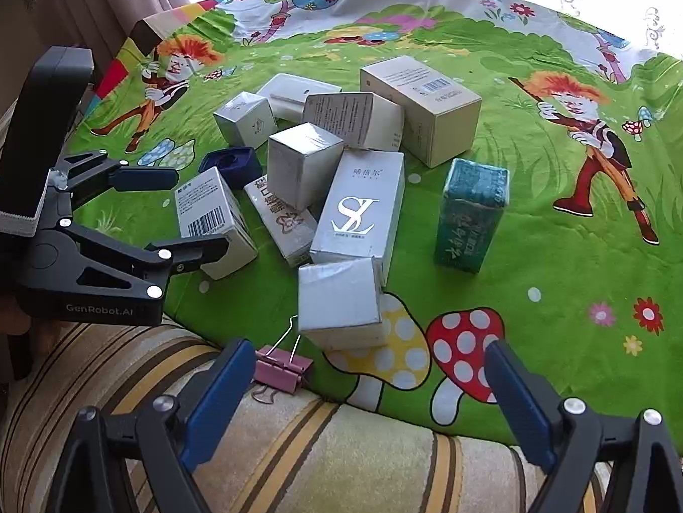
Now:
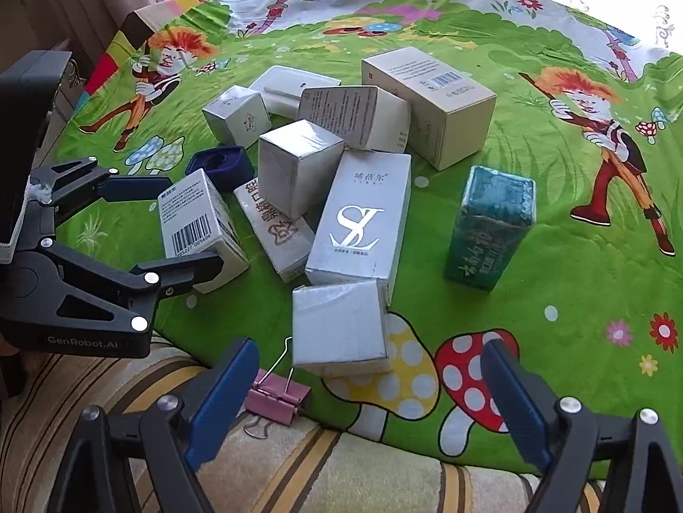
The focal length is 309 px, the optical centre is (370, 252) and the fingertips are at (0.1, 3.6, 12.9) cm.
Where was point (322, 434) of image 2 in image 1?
[322, 405]
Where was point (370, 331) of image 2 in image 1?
[366, 300]
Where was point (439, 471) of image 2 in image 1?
[431, 439]
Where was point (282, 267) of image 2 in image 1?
[289, 252]
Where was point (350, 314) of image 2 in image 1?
[348, 287]
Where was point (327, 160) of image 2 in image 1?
[329, 158]
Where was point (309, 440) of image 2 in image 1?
[310, 409]
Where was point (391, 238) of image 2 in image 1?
[385, 223]
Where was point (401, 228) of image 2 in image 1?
[395, 216]
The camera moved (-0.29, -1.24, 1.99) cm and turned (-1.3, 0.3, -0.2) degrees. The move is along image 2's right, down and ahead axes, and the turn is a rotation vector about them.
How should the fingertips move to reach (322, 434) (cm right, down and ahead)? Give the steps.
Match in image 1: (322, 405)
Lens distortion: too large to triangulate
Estimated depth: about 13.5 cm
Right of the camera: about -2.5 cm
Down from the camera: about 9.1 cm
From the fingertips = (right, down, depth) - fingertips = (-2.5, 9.1, 13.5) - (0.1, 3.6, 12.9) = (-2.6, 5.5, 0.6) cm
Between the fingers? no
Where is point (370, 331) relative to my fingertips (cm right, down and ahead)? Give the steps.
Match in image 1: (366, 300)
Lens distortion: small
Corrected for the turn = (366, 300) rotated by (1.3, -0.3, 0.2) degrees = (364, 293)
Disparity in y = 293 - 331 = -38 px
Pixels from centre = 293 - 252 = 41 px
Depth = (focal length * move down - pixels from centre * move ahead) / disparity = (309 * (-1.24) - 41 * 1.99) / (-38) = (-383.16 - 81.59) / (-38) = -464.75 / (-38) = 12.2 cm
Right of the camera = (x - centre x) * depth / focal length = (370 - 370) * 12.2 / 309 = 0.0 cm
Down from the camera = (y - centre y) * depth / focal length = (331 - 252) * 12.2 / 309 = 3.1 cm
From the fingertips = (right, down, depth) - fingertips = (0.0, 3.1, 12.2) - (0.1, 3.6, 12.9) = (-0.1, -0.5, -0.7) cm
Between the fingers? yes
